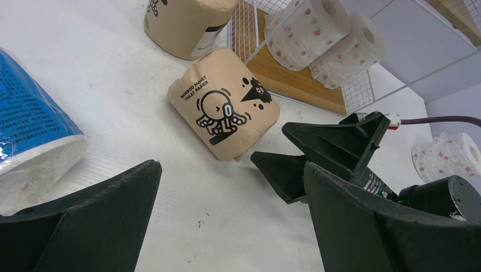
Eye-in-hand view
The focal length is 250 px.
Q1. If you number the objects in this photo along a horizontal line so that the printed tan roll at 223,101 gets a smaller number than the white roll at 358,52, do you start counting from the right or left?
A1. left

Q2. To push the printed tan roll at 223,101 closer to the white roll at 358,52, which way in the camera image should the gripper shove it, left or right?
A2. right

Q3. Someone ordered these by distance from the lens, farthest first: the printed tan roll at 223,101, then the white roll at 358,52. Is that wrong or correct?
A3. wrong

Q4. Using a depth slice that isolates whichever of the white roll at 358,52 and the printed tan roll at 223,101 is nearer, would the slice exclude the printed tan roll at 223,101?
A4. no

